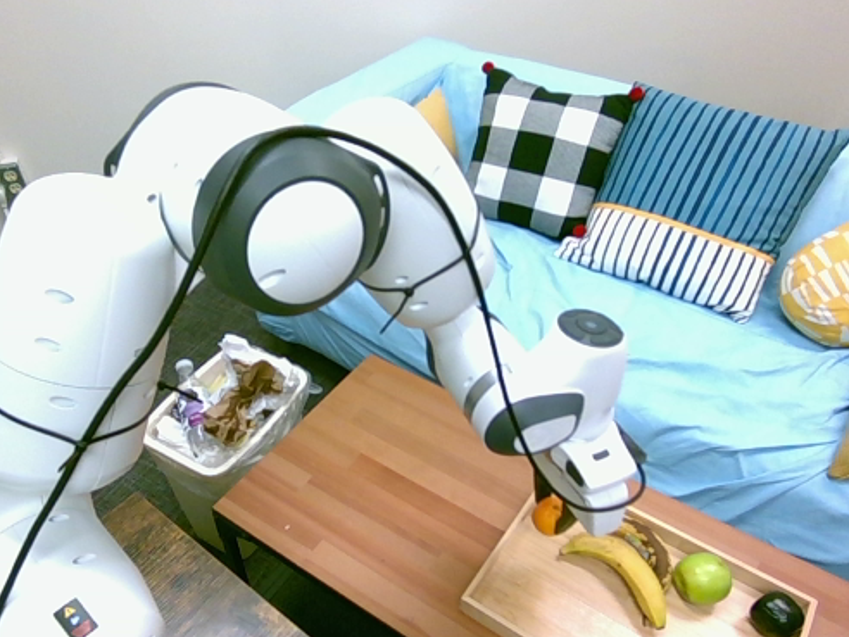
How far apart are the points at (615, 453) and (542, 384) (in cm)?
15.4
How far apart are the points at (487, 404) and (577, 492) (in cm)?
20.8
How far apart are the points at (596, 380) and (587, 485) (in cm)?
13.2
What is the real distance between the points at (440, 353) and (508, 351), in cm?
7.3
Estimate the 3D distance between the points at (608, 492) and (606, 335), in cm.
19.7
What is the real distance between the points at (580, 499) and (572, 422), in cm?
15.9
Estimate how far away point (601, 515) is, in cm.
81.9
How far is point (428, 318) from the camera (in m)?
0.54
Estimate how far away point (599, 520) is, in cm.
82.5
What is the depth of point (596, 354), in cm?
70.9
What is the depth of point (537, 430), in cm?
71.5
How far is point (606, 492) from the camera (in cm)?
80.3
